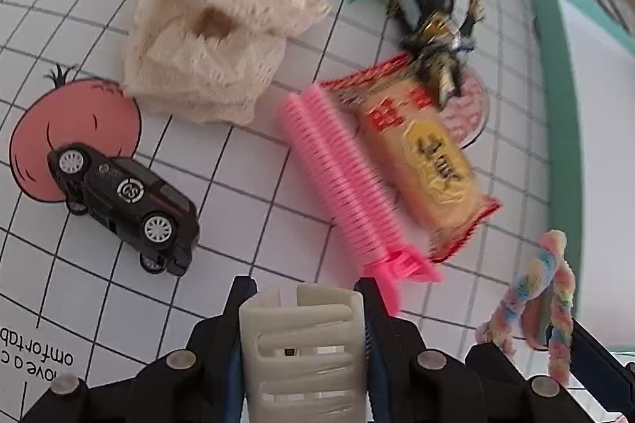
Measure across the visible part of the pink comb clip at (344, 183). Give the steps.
Physical size: about 9.0 cm
Endpoints: (289, 94), (405, 281)
Apparent size = sqrt((405 - 289)^2 + (281 - 94)^2) = 220 px
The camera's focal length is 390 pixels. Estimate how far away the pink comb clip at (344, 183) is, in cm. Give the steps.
Depth = focal length * physical size / apparent size = 390 * 9.0 / 220 = 16.0 cm
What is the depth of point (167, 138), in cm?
16.6
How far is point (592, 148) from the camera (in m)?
0.226
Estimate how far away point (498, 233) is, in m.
0.194
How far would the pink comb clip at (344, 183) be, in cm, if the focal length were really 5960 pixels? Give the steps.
Depth = focal length * physical size / apparent size = 5960 * 9.0 / 220 = 243.8 cm
